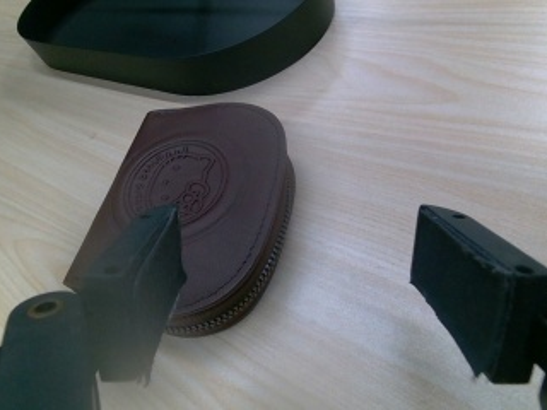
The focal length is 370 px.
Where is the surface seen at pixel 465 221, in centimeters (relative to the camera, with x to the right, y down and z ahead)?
(4.5, 0.4, 8.8)

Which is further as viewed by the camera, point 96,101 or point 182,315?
point 96,101

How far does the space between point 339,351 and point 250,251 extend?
0.048 meters

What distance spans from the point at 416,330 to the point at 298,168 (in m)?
0.091

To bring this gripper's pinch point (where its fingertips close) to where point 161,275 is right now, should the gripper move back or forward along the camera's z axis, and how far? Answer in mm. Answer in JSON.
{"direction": "back", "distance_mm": 32}

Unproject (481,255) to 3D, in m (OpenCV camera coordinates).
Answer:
(0.041, 0.010, 0.074)

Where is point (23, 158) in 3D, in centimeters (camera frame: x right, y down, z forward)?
(-17.6, -3.3, 25.4)

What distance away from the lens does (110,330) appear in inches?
2.60

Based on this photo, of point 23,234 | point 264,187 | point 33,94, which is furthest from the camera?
point 33,94

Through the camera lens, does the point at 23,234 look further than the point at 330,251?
Yes

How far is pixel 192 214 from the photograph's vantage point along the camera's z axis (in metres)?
0.150

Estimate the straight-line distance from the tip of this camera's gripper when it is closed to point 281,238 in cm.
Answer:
4.0

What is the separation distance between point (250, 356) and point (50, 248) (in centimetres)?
13.1

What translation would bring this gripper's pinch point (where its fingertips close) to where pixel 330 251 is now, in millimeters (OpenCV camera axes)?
(18, 11, 43)

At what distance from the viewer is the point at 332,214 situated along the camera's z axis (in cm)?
16.6

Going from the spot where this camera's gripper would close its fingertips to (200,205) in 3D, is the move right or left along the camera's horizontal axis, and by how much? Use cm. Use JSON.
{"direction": "left", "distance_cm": 3.6}

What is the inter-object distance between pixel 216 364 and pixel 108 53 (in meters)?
0.215

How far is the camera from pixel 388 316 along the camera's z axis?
0.445 feet

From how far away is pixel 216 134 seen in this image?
0.173 metres

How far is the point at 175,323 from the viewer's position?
134 mm

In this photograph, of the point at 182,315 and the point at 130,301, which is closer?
the point at 130,301

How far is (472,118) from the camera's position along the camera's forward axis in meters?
0.175

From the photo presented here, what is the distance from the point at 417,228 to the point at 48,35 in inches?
15.76

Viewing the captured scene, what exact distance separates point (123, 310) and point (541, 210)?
0.151m

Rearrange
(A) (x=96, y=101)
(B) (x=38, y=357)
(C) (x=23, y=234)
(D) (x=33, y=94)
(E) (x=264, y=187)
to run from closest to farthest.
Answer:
(B) (x=38, y=357)
(E) (x=264, y=187)
(C) (x=23, y=234)
(A) (x=96, y=101)
(D) (x=33, y=94)

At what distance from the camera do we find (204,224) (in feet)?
0.480

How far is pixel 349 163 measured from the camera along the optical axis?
0.179m
